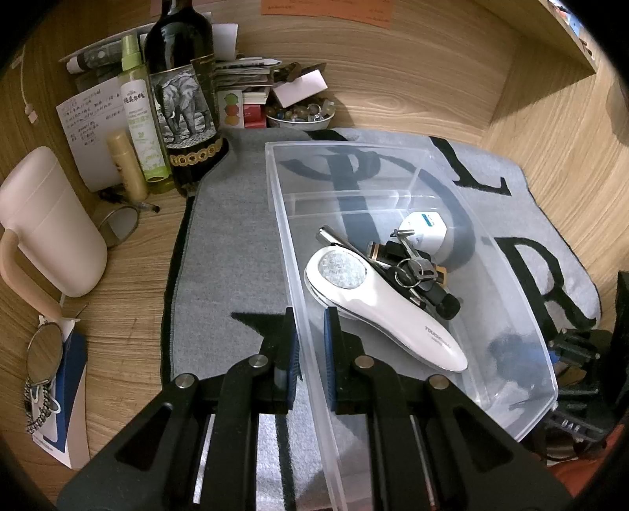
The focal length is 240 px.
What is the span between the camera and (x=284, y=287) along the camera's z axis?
0.196 m

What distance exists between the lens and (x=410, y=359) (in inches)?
6.66

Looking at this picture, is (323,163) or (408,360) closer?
(408,360)

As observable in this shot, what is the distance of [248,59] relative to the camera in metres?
0.228

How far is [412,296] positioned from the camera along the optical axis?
0.177m

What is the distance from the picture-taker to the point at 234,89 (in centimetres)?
23.6

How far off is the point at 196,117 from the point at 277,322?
0.674 ft

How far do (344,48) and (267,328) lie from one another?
42.4 cm

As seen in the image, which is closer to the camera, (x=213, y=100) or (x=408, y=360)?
(x=408, y=360)

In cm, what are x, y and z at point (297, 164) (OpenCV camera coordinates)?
(-1.5, -8.0, 20.6)

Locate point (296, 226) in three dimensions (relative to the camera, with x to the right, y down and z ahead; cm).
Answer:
(-1.8, -2.7, 23.6)

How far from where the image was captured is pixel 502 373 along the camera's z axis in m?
0.155

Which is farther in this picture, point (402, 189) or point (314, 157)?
point (402, 189)

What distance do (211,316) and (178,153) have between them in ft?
0.554

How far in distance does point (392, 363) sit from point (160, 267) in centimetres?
23.0

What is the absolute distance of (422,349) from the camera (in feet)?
0.496

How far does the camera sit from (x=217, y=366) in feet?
0.505

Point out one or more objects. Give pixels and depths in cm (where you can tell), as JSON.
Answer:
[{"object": "small bowl", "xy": [300, 116], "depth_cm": 30.5}, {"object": "green spray bottle", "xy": [140, 117], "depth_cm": 18.3}, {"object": "clear plastic bin", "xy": [523, 314]}, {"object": "white charger", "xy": [426, 232], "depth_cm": 19.8}, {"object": "pink jug", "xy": [47, 224]}, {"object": "wine bottle", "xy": [184, 102], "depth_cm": 16.9}]
